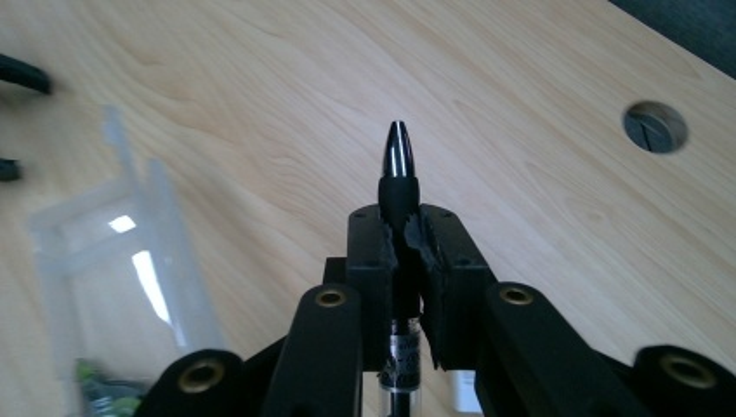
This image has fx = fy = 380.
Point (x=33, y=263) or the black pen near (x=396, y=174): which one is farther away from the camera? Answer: Point (x=33, y=263).
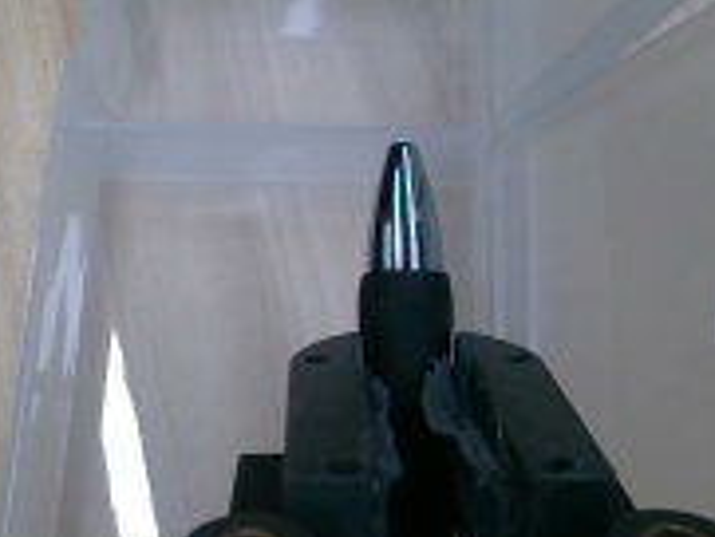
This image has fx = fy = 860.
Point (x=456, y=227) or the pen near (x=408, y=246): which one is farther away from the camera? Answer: Point (x=456, y=227).
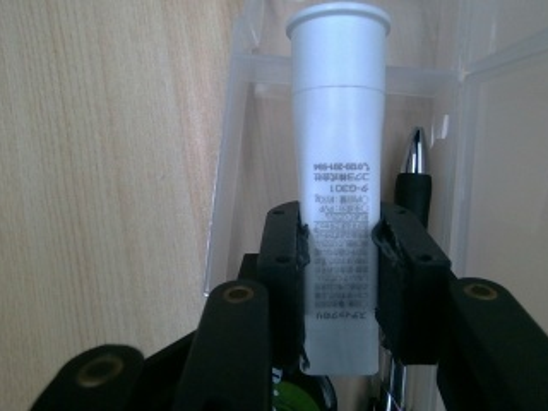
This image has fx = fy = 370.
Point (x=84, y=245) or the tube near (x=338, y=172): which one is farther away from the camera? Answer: Point (x=84, y=245).
